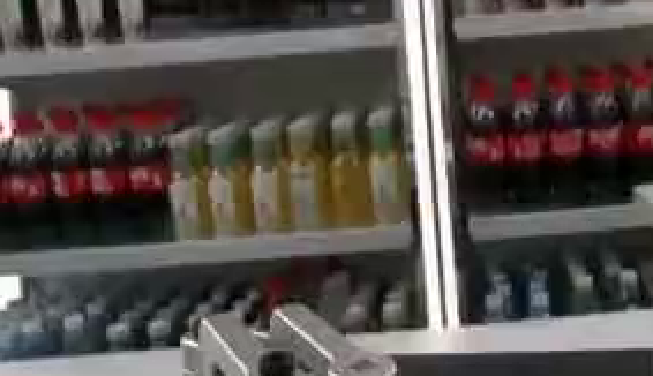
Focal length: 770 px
Give me the direct distance from the surface at (x=153, y=130) to the surface at (x=349, y=167).
Answer:
0.37 meters.
For my depth test, please say which of the surface at (x=305, y=77) and the surface at (x=430, y=289) is the farther object.
Answer:
The surface at (x=305, y=77).
How far from the camera would you say the surface at (x=245, y=294) is?
Answer:
1.58 meters.
Is the surface at (x=118, y=201) more distant from the camera than 4 meters? Return a boolean.
Answer:
False
